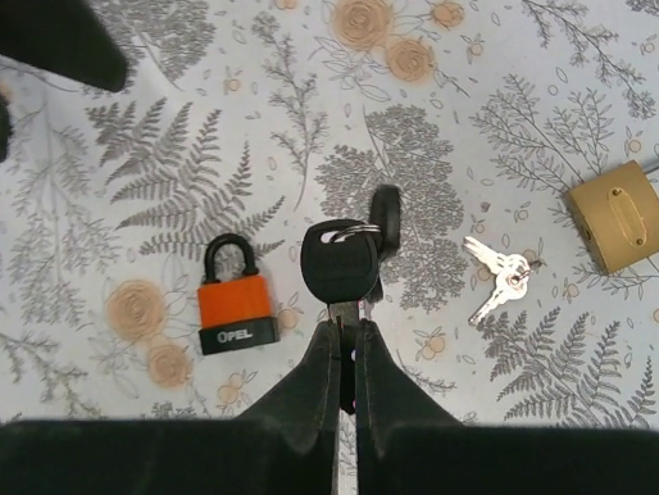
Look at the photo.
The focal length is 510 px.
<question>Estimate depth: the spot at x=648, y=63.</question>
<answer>311 millimetres.</answer>
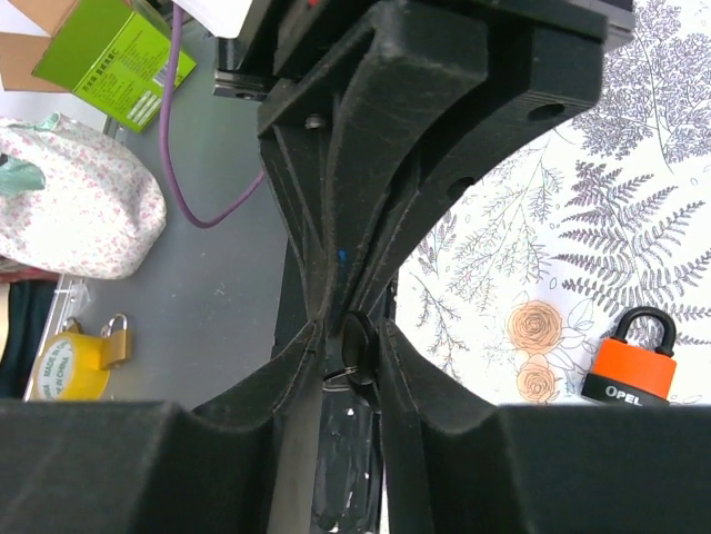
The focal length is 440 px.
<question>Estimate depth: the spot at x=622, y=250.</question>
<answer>310 millimetres.</answer>
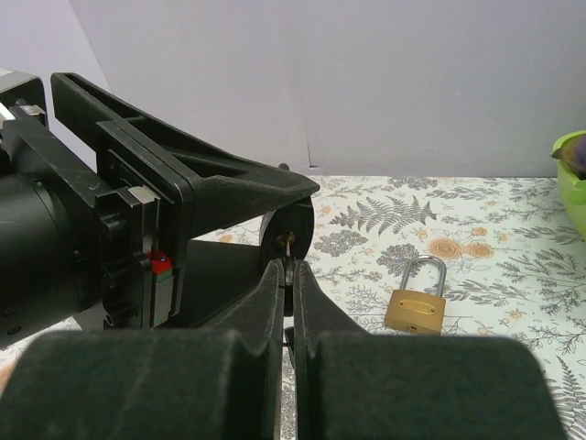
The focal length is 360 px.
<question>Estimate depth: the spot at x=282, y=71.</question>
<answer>603 millimetres.</answer>
